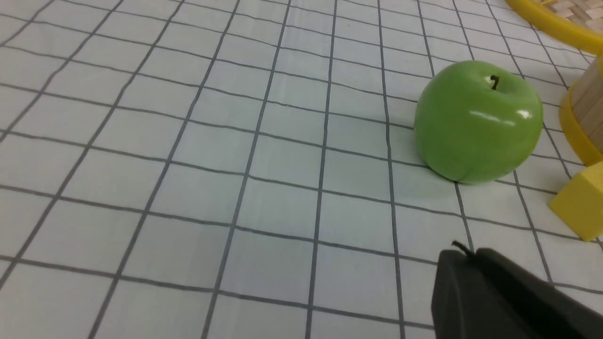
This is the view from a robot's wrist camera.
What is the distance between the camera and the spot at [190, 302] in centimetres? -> 20.8 cm
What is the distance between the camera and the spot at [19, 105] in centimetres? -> 27.0 cm
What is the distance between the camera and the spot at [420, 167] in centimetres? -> 30.3 cm
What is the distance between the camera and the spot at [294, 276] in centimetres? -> 22.7 cm
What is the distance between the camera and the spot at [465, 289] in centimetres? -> 9.4 cm
